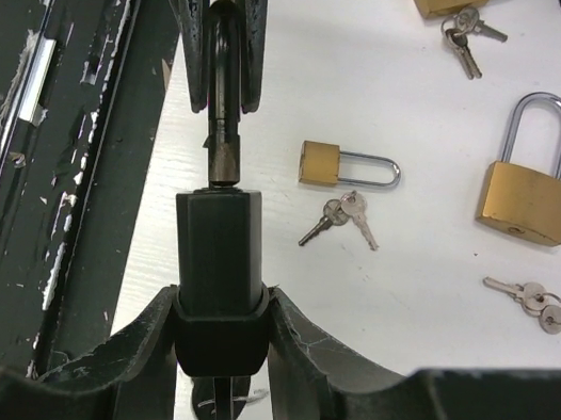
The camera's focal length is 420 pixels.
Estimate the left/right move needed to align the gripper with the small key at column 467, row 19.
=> About 7.5 inches to the right.
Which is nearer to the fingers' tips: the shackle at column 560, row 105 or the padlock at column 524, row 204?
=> The padlock is closer.
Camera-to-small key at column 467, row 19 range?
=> Approximately 12.7 inches.
